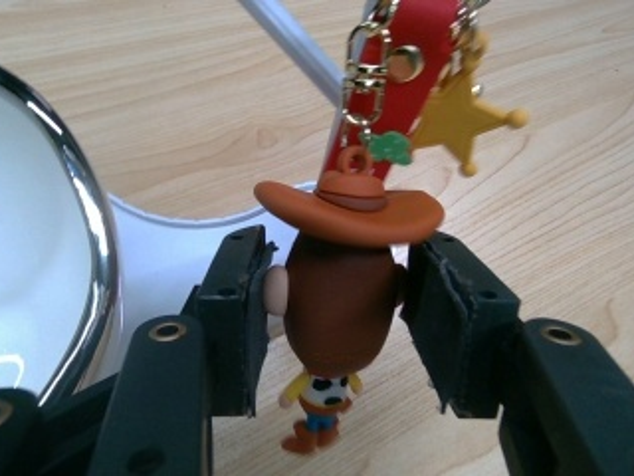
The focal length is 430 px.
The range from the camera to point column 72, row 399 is 0.061 m.
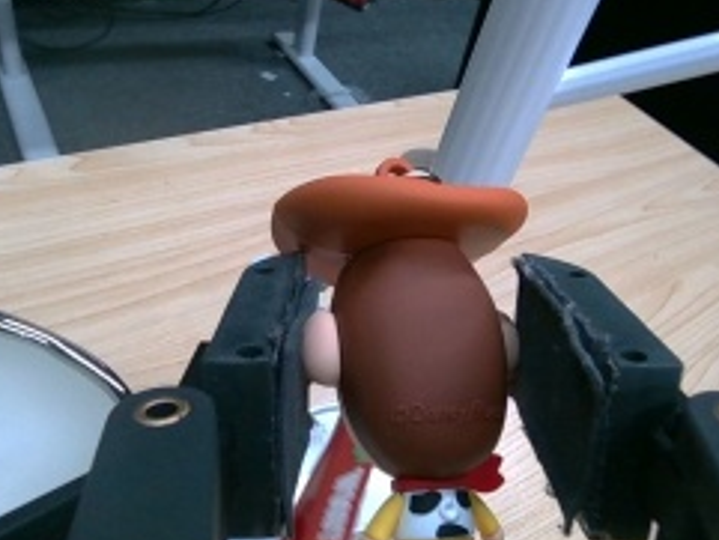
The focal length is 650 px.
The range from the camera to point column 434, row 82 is 1.994 m.
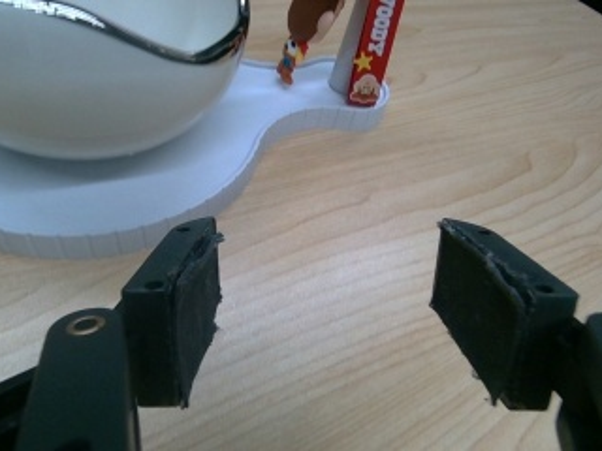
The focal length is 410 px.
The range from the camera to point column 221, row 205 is 0.189 m.
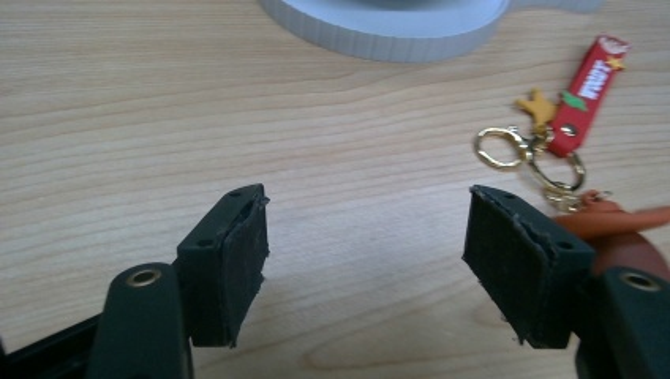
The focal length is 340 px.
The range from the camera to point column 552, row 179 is 0.156 m.
